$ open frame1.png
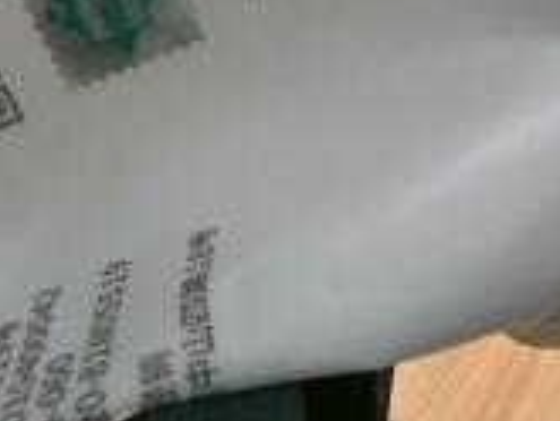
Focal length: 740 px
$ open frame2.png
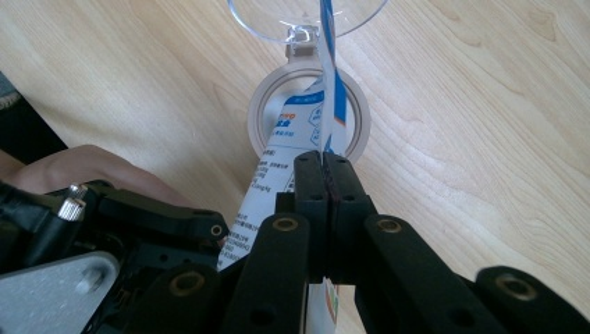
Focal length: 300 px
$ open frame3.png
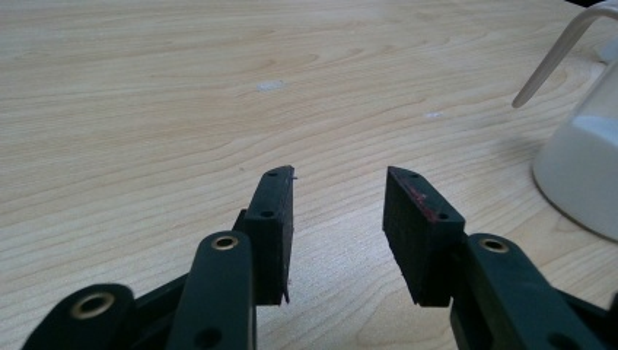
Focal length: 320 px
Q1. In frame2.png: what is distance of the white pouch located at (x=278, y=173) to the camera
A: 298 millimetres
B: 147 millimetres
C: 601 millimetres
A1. B

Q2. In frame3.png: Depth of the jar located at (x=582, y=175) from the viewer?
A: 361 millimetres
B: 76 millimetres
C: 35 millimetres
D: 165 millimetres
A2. D

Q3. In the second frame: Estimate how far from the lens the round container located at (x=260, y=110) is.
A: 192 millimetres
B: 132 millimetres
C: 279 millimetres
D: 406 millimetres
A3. A

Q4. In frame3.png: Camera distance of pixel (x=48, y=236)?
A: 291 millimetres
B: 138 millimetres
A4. B

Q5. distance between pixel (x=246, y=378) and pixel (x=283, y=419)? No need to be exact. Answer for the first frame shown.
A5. 5 millimetres

